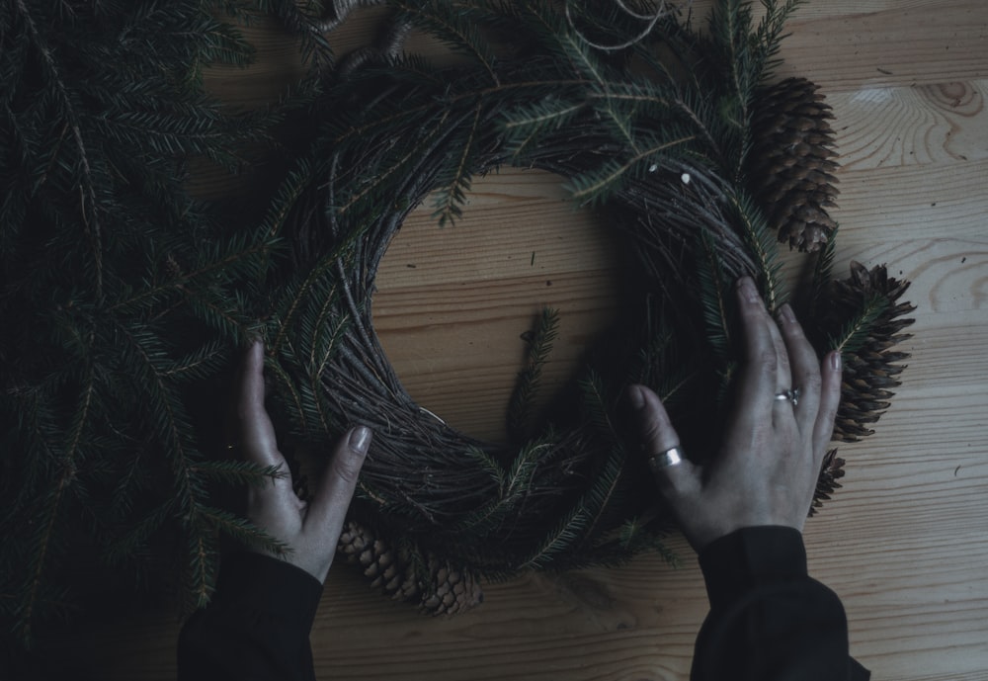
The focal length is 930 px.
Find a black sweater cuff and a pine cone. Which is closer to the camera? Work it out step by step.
Black sweater cuff: pixel (269, 588), depth ≈ 63.4 cm
Pine cone: pixel (869, 349), depth ≈ 70.0 cm
Comparison: 63.4 < 70.0
Answer: black sweater cuff
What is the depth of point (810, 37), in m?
0.77
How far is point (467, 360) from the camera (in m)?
0.77
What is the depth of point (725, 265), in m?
0.68
